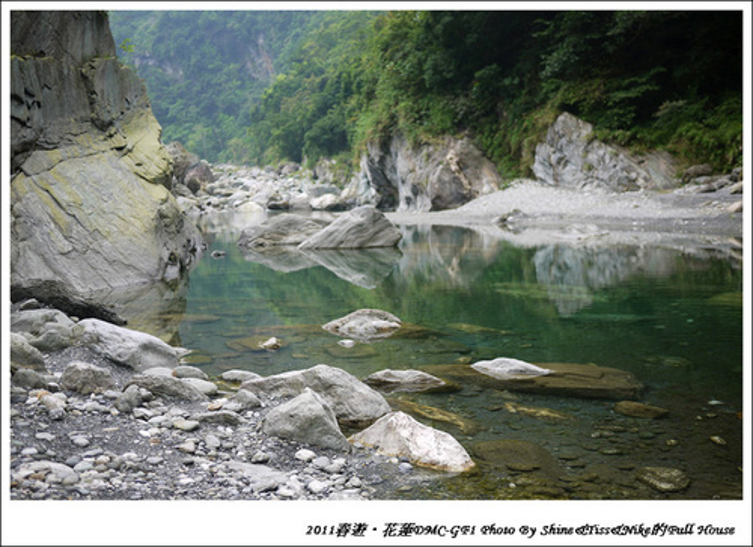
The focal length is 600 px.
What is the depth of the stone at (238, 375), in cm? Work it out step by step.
Opposite edges: (220, 375), (262, 377)
Real span ~ 36.3 cm
Span in pixels = sqrt((262 - 220)**2 + (377 - 375)**2) = 42 px
Distance = focal length * real span / span in pixels = 600 * 36.3 / 42 = 518.6 cm
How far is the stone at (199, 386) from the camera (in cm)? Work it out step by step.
Opposite edges: (180, 379), (216, 393)
Real span ~ 29.3 cm
Span in pixels = sqrt((216 - 180)**2 + (393 - 379)**2) = 39 px
Distance = focal length * real span / span in pixels = 600 * 29.3 / 39 = 450.8 cm
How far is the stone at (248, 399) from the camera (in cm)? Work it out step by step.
Opposite edges: (231, 400), (260, 400)
Real span ~ 20.2 cm
Span in pixels = 260 - 231 = 29 px
Distance = focal length * real span / span in pixels = 600 * 20.2 / 29 = 417.9 cm
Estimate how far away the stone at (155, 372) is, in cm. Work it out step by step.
Opposite edges: (141, 373), (174, 374)
Real span ~ 24.8 cm
Span in pixels = sqrt((174 - 141)**2 + (374 - 373)**2) = 33 px
Distance = focal length * real span / span in pixels = 600 * 24.8 / 33 = 450.9 cm
